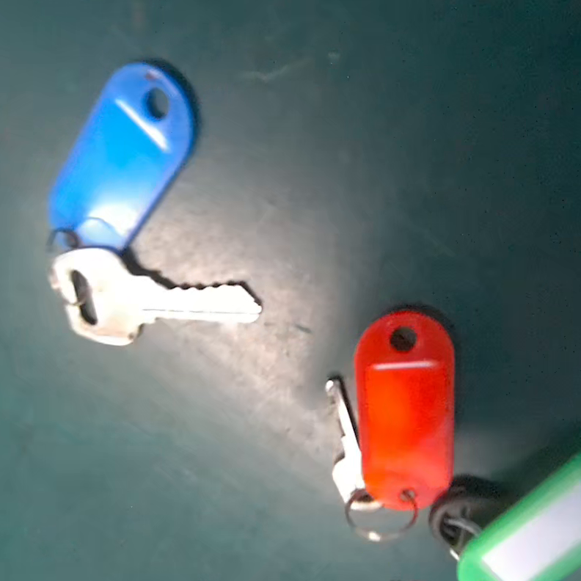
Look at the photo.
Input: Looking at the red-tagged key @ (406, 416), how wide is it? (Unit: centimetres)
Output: 2.3cm
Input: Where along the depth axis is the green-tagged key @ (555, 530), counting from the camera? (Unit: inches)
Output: 4.5in
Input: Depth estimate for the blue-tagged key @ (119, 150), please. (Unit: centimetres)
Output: 11.2cm
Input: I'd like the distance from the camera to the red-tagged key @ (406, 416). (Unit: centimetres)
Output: 11.5cm
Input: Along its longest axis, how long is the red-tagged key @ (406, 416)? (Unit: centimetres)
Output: 4.9cm
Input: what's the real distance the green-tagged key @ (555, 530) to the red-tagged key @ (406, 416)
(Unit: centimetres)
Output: 4.2cm
